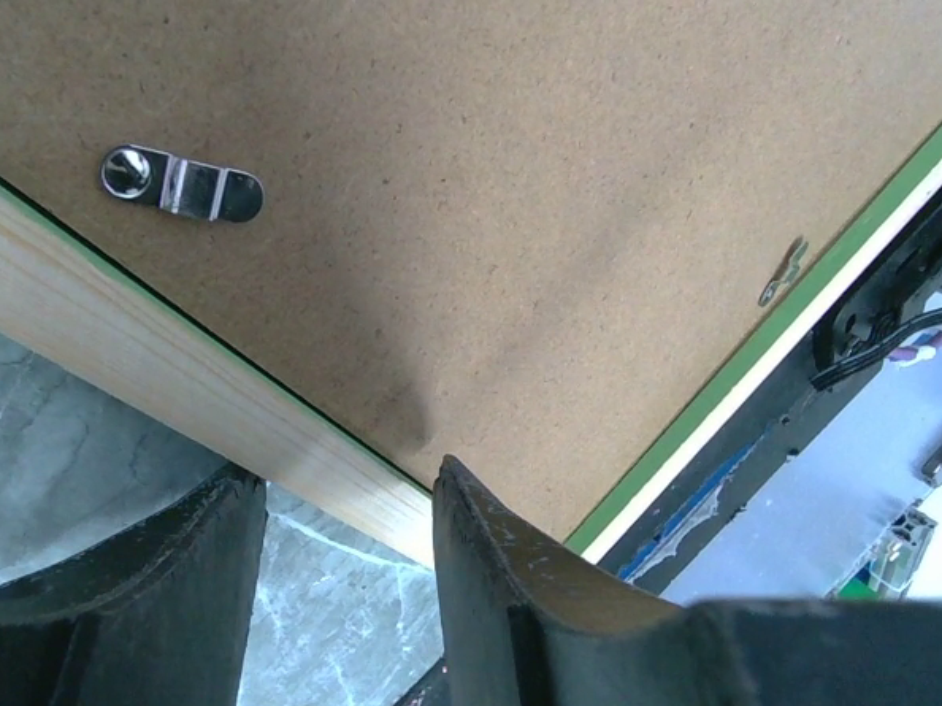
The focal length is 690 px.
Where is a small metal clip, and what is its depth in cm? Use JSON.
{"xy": [202, 191], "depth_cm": 9.9}
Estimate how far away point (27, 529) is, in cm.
12.9
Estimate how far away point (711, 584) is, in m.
0.389
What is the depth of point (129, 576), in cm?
8.1
